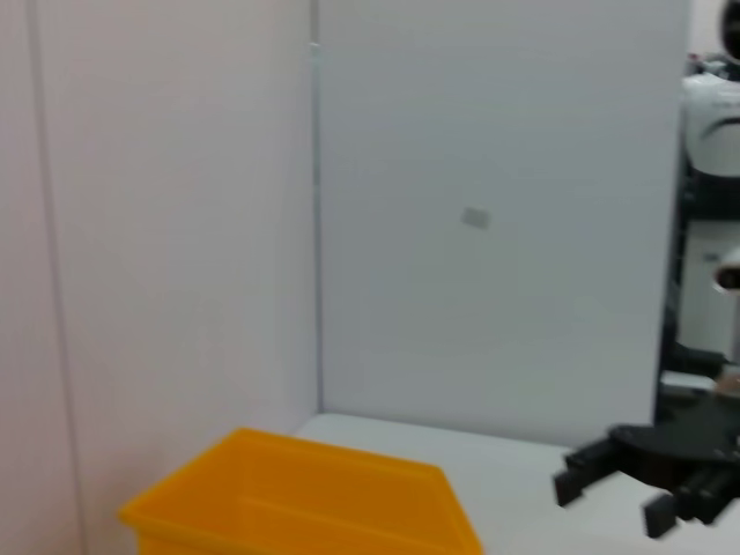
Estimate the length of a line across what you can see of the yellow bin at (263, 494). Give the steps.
Real size ≈ 21.9 cm
Edges: (147, 491), (452, 491)
Size in the image = 452 − 147 = 305 px
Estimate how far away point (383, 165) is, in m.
0.82
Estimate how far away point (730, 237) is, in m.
2.26
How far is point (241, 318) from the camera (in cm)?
73.4
